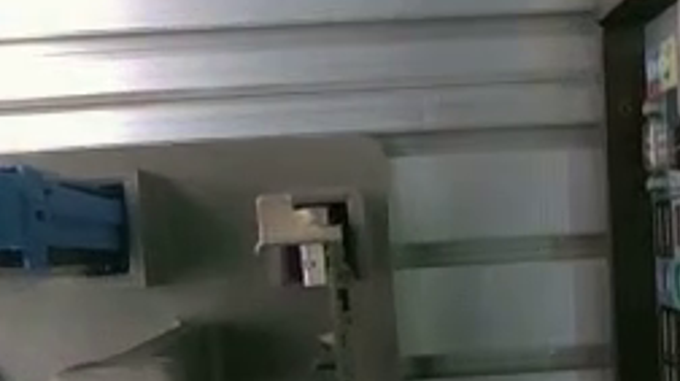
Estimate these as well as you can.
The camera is 377mm above the table.
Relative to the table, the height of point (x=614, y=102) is 17mm.
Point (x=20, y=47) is 0mm above the table.
